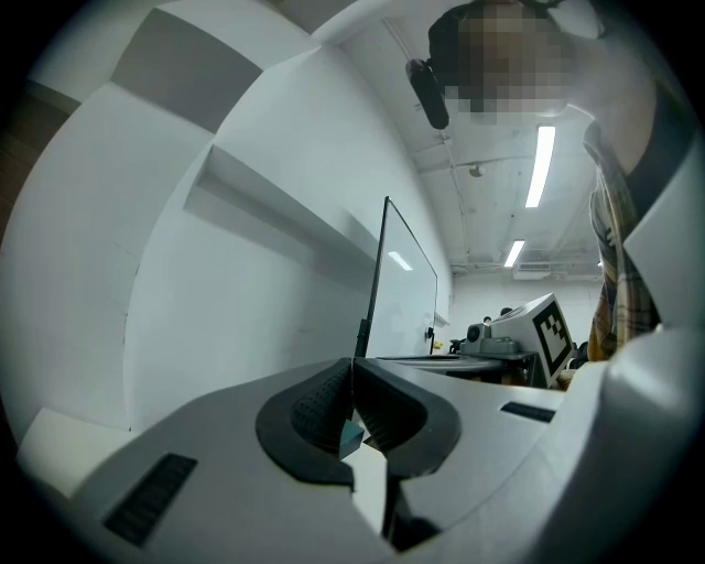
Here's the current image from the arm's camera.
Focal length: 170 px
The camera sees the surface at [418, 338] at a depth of 105.6 cm.
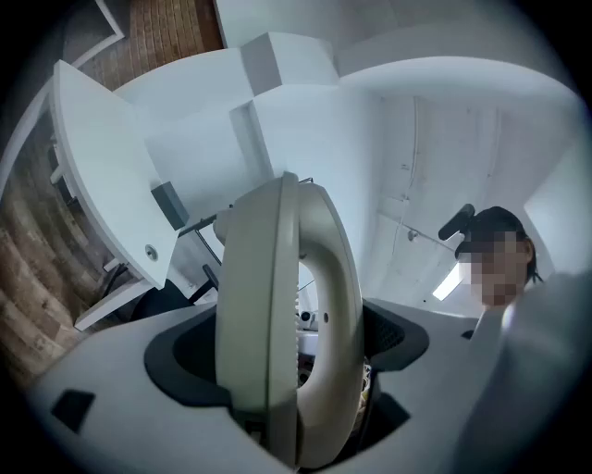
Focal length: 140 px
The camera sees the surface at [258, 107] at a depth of 52.6 cm.
